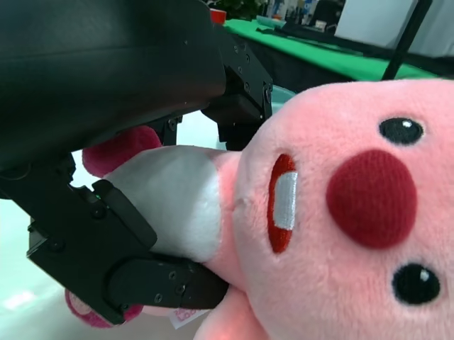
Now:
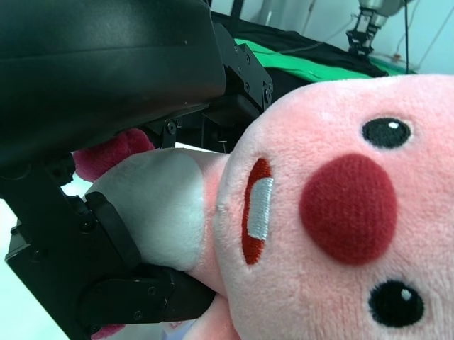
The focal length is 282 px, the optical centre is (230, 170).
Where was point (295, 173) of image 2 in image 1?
moved
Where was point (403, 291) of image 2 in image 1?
moved
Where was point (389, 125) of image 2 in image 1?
moved
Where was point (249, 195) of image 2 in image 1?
moved
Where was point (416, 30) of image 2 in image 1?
out of view
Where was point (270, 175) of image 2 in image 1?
moved
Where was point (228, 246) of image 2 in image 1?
moved
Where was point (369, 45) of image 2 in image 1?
out of view
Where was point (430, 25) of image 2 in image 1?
out of view
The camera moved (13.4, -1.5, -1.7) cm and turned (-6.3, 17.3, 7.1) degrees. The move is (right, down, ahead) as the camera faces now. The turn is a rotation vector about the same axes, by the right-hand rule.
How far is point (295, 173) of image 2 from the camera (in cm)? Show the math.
Match in image 1: it moved, so can't triangulate
Estimated depth ≈ 7.5 cm
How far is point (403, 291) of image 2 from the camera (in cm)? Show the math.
Match in image 1: it moved, so can't triangulate
Estimated depth ≈ 6.1 cm
